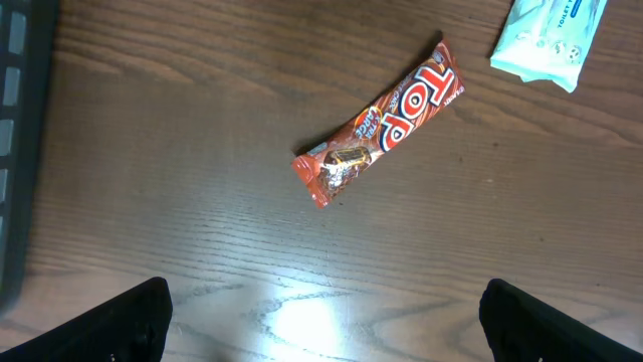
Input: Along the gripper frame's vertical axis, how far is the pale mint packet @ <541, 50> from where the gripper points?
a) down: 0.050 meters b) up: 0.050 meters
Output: b)
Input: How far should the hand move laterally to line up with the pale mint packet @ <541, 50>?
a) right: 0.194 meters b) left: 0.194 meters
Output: a)
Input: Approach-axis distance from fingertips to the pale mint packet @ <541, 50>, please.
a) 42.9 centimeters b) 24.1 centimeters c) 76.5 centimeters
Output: b)
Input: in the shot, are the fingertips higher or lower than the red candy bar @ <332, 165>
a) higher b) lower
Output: b)
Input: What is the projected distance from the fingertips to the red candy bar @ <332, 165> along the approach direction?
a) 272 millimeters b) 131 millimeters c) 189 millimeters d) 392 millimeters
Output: c)
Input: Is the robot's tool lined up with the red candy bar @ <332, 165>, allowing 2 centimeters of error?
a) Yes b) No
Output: b)
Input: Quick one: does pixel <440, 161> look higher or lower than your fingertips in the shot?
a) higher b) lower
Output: a)
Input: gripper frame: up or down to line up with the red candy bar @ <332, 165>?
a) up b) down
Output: b)
